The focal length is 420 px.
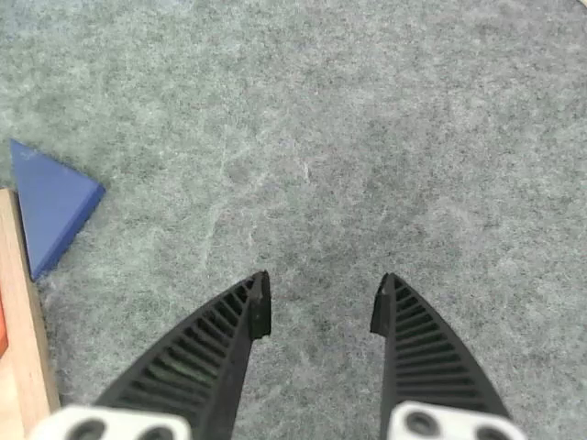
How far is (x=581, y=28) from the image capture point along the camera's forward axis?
9.34 inches

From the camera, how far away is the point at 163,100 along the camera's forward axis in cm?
20.9

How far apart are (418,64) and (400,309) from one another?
0.16 meters

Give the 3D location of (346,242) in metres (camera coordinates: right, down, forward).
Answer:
(0.026, 0.013, 0.191)

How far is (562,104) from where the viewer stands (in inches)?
8.69

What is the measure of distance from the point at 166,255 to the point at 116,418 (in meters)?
0.11

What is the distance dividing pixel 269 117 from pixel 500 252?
127 millimetres

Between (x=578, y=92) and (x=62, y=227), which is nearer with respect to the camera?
(x=62, y=227)

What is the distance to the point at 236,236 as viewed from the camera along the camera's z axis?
0.615ft

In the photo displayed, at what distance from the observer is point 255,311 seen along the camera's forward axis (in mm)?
116

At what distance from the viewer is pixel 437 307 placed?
0.606ft

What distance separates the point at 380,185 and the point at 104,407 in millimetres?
155

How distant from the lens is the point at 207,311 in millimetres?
108

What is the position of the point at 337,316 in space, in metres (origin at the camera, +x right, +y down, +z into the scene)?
(0.021, 0.044, 0.180)

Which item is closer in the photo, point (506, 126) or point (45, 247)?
point (45, 247)

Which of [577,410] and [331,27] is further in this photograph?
[331,27]

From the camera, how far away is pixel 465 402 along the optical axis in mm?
83

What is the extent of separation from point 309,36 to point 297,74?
0.086ft

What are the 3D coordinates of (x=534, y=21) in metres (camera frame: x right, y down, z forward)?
(0.139, -0.110, 0.237)

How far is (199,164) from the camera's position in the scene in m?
0.20

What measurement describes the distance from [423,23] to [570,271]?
150 millimetres
